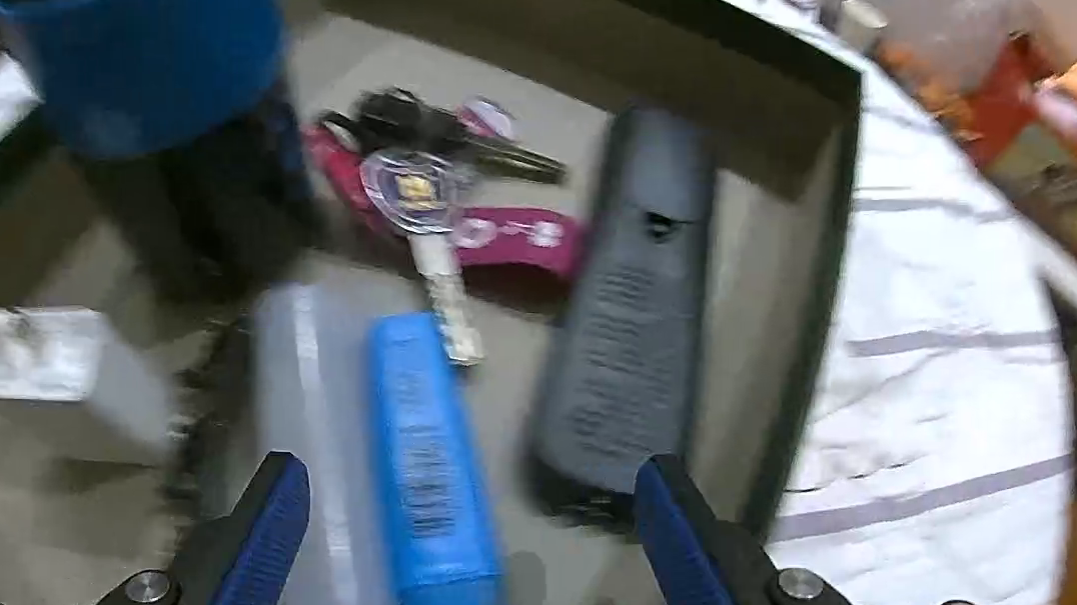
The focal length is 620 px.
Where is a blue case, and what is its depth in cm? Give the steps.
Position in the image: (439, 505)
Edge pixels: (383, 524), (490, 505)
Apparent size = sqrt((490 - 383)^2 + (524 - 505)^2) = 109 px
Real size: about 2.3 cm
Distance from the camera = focal length * real size / apparent size = 620 * 2.3 / 109 = 13.1 cm
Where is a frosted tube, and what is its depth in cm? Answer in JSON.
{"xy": [329, 505], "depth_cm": 12.3}
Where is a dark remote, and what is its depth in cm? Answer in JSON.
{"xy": [630, 305], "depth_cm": 16.3}
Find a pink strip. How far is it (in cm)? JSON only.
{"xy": [529, 245], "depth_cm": 17.7}
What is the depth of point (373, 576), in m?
0.117
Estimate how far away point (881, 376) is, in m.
0.176
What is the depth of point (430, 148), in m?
0.192
